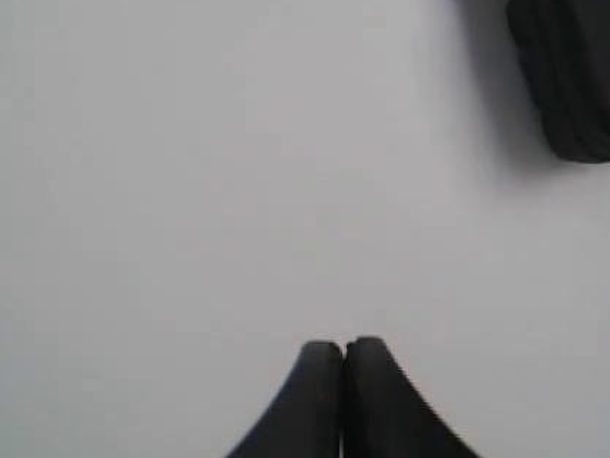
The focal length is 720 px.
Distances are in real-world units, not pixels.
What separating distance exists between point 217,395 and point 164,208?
8.6 centimetres

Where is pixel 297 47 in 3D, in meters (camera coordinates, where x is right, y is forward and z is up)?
(-0.003, 0.321, 0.081)

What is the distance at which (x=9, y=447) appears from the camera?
0.32m

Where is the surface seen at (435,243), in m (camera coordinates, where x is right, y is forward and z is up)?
(0.059, 0.323, -0.007)

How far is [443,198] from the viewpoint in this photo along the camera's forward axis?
32.3cm

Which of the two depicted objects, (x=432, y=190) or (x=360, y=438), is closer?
(x=360, y=438)

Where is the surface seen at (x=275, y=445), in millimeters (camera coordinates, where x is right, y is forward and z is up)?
(-3, 82, -25)

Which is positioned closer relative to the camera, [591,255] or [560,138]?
[560,138]

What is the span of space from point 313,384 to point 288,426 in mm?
12

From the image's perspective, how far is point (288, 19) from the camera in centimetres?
32.1

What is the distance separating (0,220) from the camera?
315 mm

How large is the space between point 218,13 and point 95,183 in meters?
0.09

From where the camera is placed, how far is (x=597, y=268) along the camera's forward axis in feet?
1.07

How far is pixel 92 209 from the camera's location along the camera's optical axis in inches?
12.46

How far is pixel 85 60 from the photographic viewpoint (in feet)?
1.04

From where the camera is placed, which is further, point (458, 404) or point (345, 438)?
point (458, 404)

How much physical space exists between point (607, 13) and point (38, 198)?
24.3cm

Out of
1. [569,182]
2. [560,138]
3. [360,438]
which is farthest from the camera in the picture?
[569,182]

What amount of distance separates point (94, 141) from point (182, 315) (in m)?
0.08

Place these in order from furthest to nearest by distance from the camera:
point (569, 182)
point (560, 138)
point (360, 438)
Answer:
point (569, 182) → point (560, 138) → point (360, 438)

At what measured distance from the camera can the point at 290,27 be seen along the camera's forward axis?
1.052ft

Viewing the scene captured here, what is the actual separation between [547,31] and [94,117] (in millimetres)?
192

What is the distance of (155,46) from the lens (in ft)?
1.04
